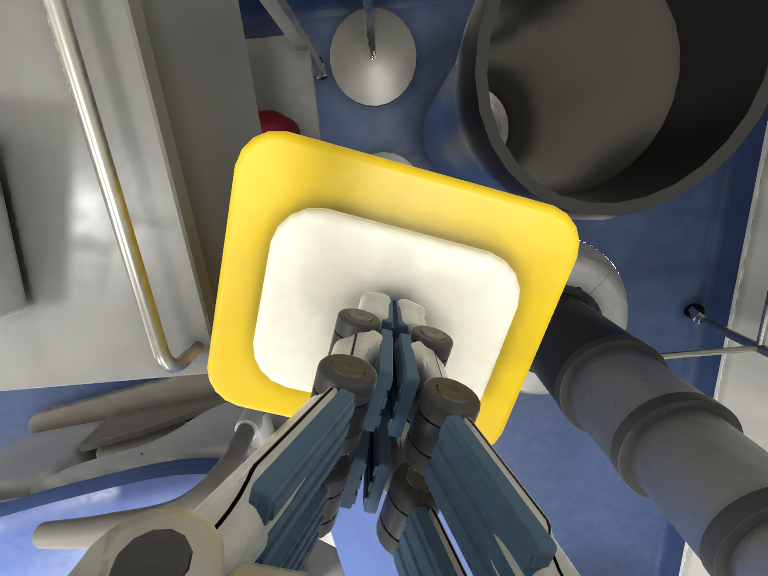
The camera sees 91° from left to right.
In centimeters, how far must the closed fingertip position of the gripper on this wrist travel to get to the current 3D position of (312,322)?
3.8

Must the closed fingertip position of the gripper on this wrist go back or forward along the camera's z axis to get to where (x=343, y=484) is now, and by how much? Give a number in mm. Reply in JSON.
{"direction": "back", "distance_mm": 48}

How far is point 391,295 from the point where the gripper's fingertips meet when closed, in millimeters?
32

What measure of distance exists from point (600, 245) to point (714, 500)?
3.000 ft

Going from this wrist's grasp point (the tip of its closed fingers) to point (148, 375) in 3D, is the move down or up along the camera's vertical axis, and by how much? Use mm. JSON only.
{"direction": "down", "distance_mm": 26}

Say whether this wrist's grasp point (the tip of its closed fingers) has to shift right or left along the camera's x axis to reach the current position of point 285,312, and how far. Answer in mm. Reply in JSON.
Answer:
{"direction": "left", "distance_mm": 41}

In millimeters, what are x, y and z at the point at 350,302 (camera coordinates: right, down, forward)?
(-14, 6, 161)

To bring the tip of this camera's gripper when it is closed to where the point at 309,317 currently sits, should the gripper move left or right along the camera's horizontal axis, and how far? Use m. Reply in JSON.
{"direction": "left", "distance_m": 0.030}

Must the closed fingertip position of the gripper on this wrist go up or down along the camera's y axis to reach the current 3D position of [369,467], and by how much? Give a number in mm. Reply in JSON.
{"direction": "down", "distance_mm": 24}

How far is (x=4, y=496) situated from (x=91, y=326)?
1.267m

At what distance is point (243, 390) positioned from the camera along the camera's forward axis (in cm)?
18.8

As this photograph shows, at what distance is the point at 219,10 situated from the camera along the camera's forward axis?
0.306 metres

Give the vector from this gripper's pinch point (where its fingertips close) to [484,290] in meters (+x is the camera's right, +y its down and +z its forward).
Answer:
(0.045, -0.030, 0.014)

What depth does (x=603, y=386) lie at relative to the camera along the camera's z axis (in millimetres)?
495

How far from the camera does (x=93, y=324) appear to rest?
0.763 feet

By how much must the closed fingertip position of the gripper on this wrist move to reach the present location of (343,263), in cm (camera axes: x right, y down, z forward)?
(-1.5, -4.1, 1.1)

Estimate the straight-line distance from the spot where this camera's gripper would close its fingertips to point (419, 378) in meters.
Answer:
0.049

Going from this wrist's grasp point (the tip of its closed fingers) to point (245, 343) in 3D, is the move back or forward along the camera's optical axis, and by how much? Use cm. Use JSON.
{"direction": "forward", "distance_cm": 3.5}

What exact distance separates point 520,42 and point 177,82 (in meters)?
0.667

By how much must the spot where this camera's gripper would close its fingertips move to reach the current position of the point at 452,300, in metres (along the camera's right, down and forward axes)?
(0.031, -0.025, 0.016)
